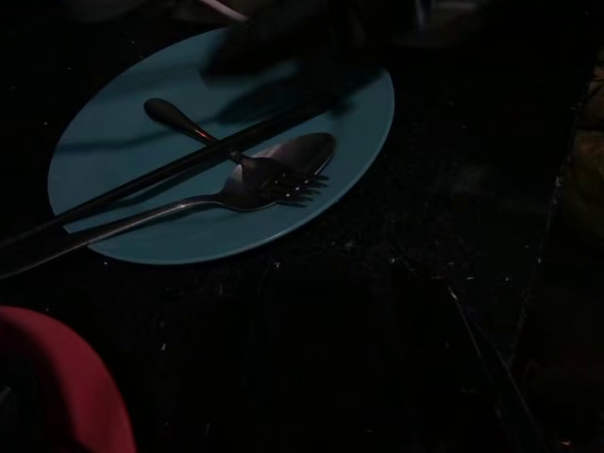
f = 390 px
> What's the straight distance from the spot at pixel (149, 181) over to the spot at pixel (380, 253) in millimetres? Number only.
135
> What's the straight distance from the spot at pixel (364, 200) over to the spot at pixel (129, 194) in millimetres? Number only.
132
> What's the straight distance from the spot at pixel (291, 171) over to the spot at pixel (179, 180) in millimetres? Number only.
70
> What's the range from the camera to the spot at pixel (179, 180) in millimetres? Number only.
224
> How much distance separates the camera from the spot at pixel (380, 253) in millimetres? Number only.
179
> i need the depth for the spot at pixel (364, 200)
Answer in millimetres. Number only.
201
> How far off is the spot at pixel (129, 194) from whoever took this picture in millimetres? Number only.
216
